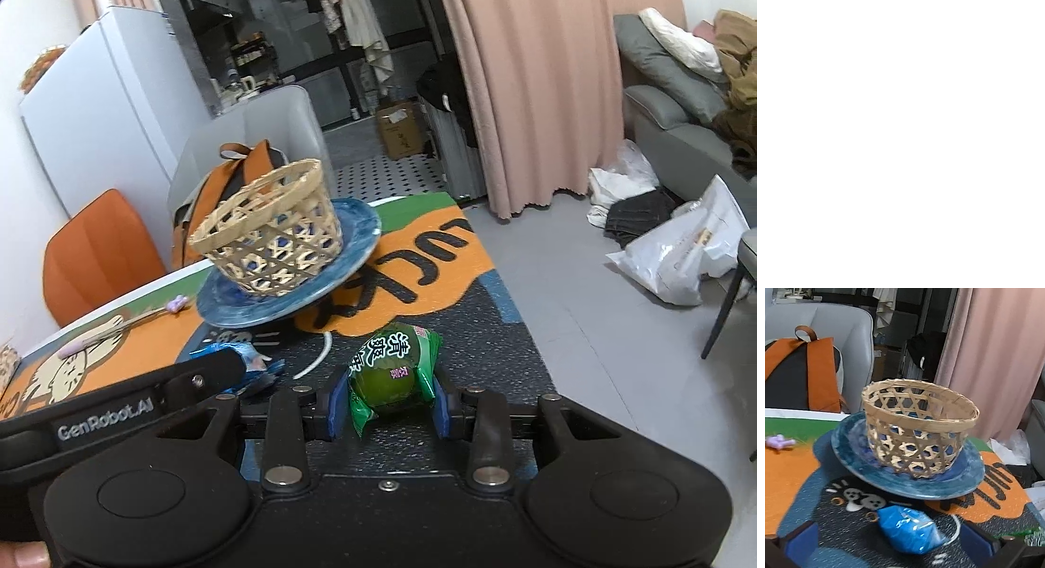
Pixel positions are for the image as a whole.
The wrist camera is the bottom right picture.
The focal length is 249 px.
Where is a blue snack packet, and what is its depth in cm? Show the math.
Position in the image: (907, 534)
Edges: (885, 507), (931, 550)
Span in the image = sqrt((931 - 885)**2 + (550 - 507)**2) = 63 px
Actual span ~ 4.5 cm
Distance = focal length * actual span / span in the image = 249 * 4.5 / 63 = 17.8 cm
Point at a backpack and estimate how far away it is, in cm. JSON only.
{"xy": [782, 376], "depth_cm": 52.3}
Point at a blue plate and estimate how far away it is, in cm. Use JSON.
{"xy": [925, 485], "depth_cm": 20.5}
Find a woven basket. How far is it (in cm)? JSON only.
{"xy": [919, 429], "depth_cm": 18.8}
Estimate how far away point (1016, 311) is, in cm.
116.1
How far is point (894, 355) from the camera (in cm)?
266.1
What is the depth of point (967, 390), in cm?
144.7
